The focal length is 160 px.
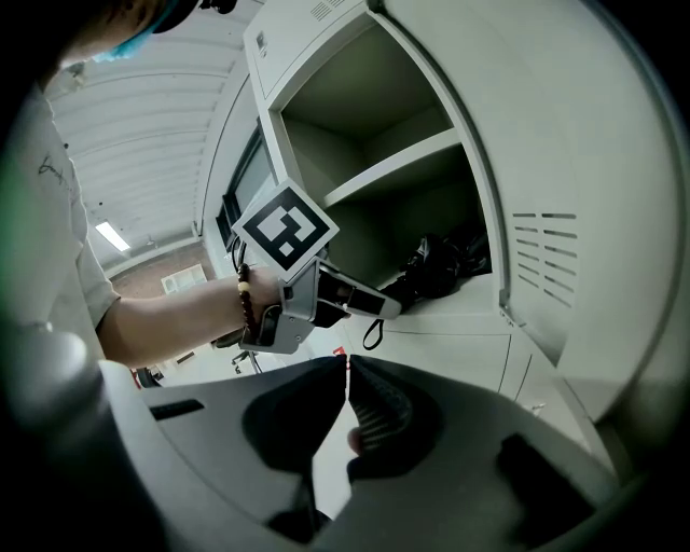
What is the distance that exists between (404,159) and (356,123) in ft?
1.230

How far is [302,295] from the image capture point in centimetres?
13.1

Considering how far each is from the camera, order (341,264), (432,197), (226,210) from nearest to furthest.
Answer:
1. (341,264)
2. (432,197)
3. (226,210)

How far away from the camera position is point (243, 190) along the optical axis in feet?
6.721

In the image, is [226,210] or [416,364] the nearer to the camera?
[416,364]

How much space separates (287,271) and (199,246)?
4655 mm

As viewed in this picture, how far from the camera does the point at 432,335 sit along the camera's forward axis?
7.74 inches

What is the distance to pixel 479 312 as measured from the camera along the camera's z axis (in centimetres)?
15.4

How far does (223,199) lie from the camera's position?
226.0cm

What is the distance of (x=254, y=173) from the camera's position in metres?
1.700

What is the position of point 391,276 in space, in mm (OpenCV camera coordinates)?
(114, 4, 402)

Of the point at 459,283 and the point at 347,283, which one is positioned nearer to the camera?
the point at 347,283

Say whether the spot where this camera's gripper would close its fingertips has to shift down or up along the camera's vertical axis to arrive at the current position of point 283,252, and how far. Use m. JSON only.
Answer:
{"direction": "up", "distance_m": 0.070}

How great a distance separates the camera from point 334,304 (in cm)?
15.9

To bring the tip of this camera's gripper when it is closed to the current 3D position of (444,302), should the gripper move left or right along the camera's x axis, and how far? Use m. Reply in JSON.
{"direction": "right", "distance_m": 0.142}

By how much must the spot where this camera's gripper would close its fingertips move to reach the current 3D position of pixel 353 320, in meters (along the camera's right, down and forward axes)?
(0.019, 0.029, 0.177)

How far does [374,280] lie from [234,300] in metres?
0.330

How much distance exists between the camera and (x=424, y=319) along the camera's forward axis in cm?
19.7

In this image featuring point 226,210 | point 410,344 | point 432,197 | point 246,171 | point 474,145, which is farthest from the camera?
point 226,210

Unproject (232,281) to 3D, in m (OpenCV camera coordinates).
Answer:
(-0.114, 0.007, 0.143)

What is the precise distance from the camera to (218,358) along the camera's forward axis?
2426 mm

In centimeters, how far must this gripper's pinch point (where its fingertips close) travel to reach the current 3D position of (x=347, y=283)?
6.6

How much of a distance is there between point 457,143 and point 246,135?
2.294 m

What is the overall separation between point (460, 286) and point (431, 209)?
1.174 ft

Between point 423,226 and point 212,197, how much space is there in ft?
10.918

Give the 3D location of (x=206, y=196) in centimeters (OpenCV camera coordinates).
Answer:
(-238.5, -133.1, 210.9)
